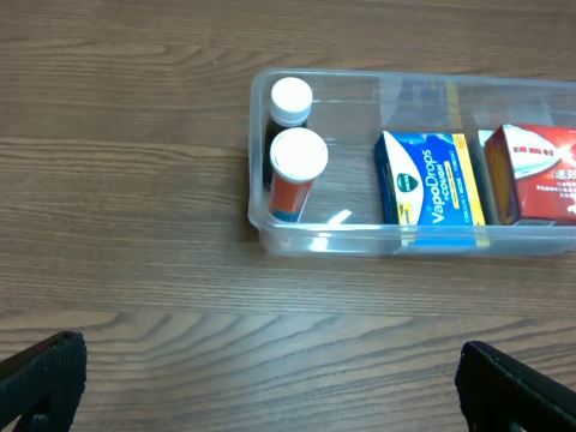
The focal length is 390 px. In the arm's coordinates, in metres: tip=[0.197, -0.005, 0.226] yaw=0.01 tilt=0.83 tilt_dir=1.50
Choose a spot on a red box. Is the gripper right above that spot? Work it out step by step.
Red box: pixel (547, 174)
Going straight down, the gripper lands at: (240, 362)
Offset right in the picture ≈ 0.241 m
Offset up in the picture ≈ 0.147 m
Picture right, in the arm's axes = (cos(yaw), sin(yaw)) = (cos(0.01), sin(0.01)) = (1.000, 0.010)
Picture up, in the arm's axes = (-sin(yaw), cos(yaw)) = (-0.010, 1.000)
Move = offset right × picture right + offset up × picture up = 0.241 × (1.000, 0.010) + 0.147 × (-0.010, 1.000) = (0.240, 0.149) m
Target = tip + move = (0.197, -0.005) + (0.240, 0.149) = (0.437, 0.144) m
Length of the move = √(0.240² + 0.149²) = 0.282 m
Lined up (within 0.02 m)? 0.282 ≥ 0.02, so no
